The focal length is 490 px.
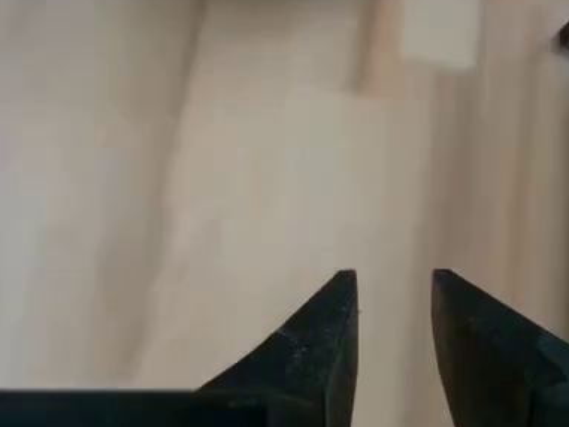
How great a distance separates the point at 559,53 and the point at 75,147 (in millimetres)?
241

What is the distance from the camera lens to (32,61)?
0.215 metres

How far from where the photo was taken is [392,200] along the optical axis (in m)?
0.218

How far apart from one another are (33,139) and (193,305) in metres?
0.092

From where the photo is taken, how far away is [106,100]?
0.215 metres

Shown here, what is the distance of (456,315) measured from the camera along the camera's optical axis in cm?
8.3

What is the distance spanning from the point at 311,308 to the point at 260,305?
12.4 centimetres

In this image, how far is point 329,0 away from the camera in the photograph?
23.2 cm

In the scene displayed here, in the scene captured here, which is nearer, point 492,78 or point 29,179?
point 29,179

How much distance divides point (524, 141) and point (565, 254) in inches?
2.37

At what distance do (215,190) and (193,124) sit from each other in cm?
3.0

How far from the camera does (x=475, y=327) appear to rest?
74 millimetres

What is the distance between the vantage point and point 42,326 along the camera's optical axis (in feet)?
0.651

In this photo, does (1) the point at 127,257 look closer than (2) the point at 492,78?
Yes

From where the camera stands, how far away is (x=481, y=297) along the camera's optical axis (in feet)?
0.280

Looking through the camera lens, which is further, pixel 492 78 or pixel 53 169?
pixel 492 78

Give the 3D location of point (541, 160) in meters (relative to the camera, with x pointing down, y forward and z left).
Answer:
(-0.027, 0.229, -0.130)

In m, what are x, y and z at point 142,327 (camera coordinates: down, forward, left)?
(0.045, 0.201, 0.055)

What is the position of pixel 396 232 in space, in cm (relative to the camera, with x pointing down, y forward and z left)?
(0.8, 21.6, -5.1)

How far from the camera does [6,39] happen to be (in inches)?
8.47

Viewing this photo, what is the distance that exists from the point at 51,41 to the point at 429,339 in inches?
8.13
